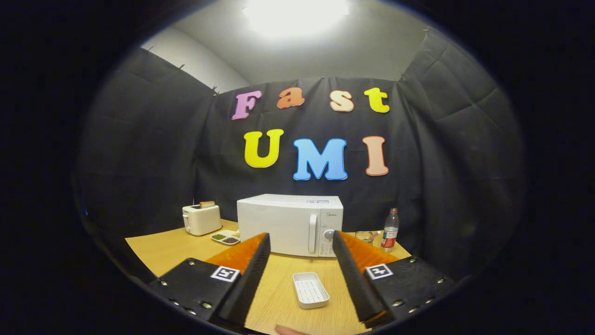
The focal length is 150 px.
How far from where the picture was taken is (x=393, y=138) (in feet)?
2.934

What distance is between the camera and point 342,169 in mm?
923

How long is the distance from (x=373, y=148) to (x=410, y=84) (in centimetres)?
77.2

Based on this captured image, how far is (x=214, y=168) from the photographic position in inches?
42.09

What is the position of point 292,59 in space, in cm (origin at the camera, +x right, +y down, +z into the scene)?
(-15.8, -218.2, 185.2)

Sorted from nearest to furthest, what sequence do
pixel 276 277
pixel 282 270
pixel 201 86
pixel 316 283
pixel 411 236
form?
pixel 316 283
pixel 276 277
pixel 282 270
pixel 411 236
pixel 201 86

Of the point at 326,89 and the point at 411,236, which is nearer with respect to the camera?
the point at 411,236

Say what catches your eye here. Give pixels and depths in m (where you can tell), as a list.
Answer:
- small white tray (310, 290)
- pale wooden table (186, 249): 0.429 m
- bottle (390, 230): 0.473 m
- toaster (201, 219): 0.619 m
- white microwave (283, 223): 0.512 m
- divided dish (226, 237): 0.619 m

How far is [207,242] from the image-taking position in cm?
54.6

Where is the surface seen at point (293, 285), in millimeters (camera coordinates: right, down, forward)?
(-24, 368, 323)

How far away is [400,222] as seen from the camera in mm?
795

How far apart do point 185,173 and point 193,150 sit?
233 mm

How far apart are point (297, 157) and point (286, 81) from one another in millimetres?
853

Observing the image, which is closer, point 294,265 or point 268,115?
point 294,265

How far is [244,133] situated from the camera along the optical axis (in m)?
1.090

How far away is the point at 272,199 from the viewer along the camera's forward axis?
0.657 meters

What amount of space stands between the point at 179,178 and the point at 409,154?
168.7 centimetres

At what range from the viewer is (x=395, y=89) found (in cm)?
91.2
